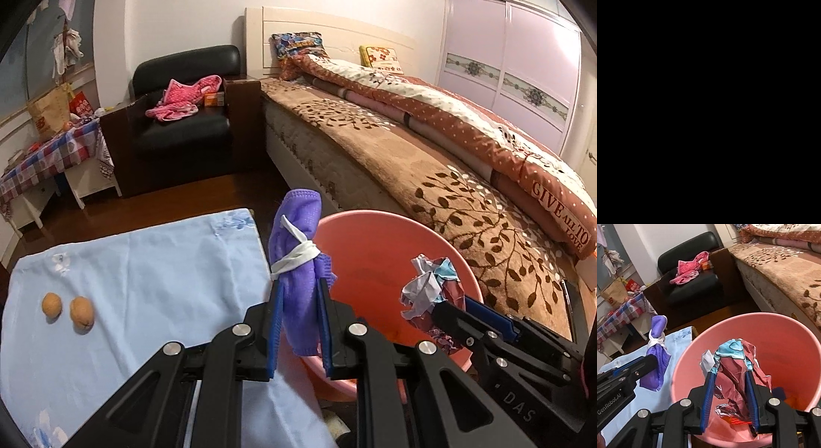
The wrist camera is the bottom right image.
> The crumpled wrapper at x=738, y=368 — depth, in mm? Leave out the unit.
118
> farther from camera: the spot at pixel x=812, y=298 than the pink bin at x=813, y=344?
Yes
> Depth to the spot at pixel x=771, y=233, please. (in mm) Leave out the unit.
721
